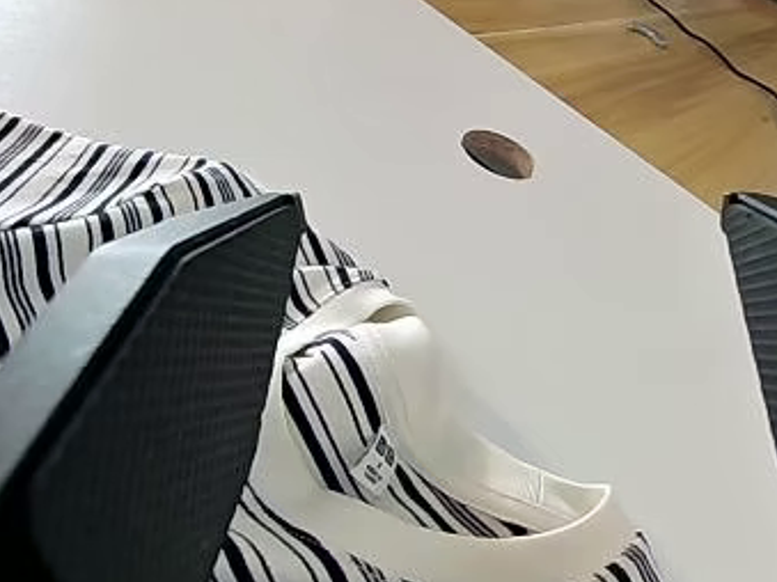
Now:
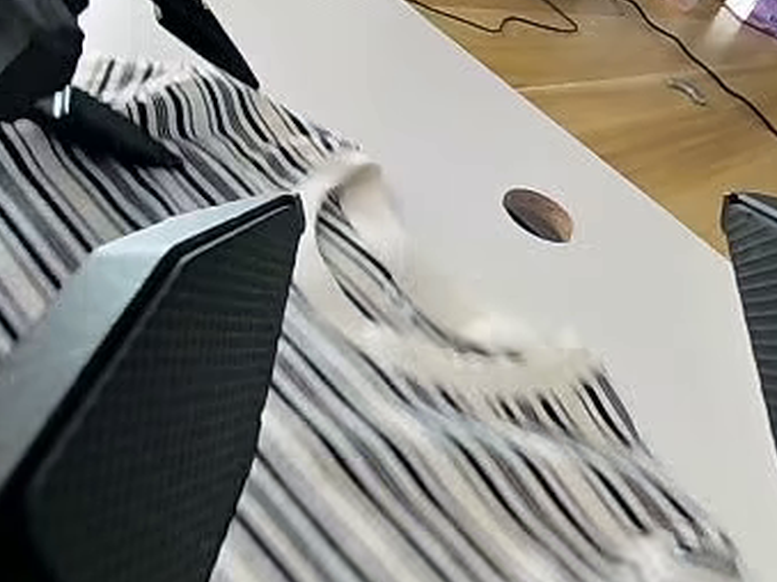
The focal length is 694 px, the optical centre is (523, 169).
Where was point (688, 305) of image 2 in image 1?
[649, 234]
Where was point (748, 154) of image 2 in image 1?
[709, 94]
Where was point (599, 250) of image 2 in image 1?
[559, 185]
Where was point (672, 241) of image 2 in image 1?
[633, 176]
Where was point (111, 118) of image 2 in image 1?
moved
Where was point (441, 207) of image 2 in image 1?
[399, 149]
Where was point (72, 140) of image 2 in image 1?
moved
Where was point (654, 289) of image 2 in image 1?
[615, 220]
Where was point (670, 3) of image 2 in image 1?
out of view
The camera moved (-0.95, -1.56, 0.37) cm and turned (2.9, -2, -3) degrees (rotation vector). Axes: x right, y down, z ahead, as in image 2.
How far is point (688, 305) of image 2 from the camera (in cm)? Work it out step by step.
Same point in image 1: (649, 234)
Lens distortion: small
Without the rotation = (649, 234) rotated by (-2.9, 2, 3) degrees = (671, 277)
Parallax in y = 277 - 305 = -28 px
Pixels from centre = 277 - 169 = 108 px
Depth = (focal length × move down - pixels from centre × move ahead) / parallax = (694 × (-1.56) - 108 × 0.37) / (-28) = (-1082.64 - 39.96) / (-28) = -1122.6 / (-28) = 40.1 cm
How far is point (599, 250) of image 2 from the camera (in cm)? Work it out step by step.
Same point in image 1: (559, 185)
Lens distortion: small
Without the rotation = (559, 185) rotated by (-2.9, 2, 3) degrees = (582, 223)
Parallax in y = 223 - 250 = -27 px
Pixels from centre = 223 - 169 = 54 px
Depth = (focal length × move down - pixels from centre × move ahead) / parallax = (694 × (-1.56) - 54 × 0.37) / (-27) = (-1082.64 - 19.98) / (-27) = -1102.62 / (-27) = 40.8 cm
